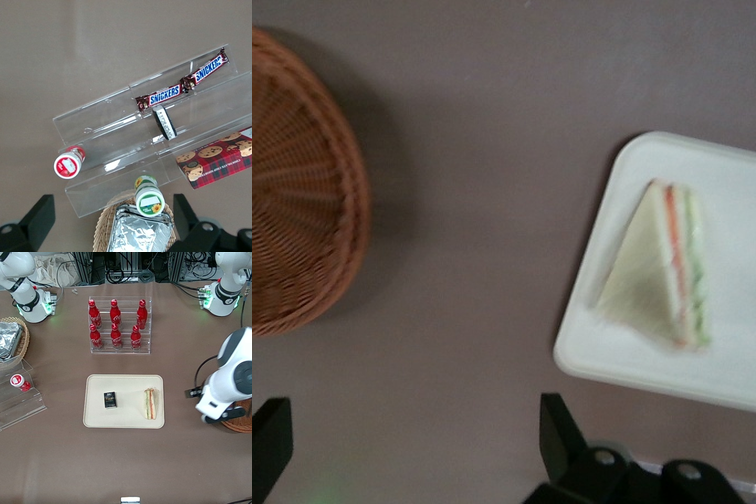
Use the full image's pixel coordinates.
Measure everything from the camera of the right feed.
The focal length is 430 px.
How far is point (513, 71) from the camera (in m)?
0.375
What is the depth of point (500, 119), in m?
0.390
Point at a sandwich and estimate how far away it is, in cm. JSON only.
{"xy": [661, 267], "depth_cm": 43.0}
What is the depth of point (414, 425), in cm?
52.7
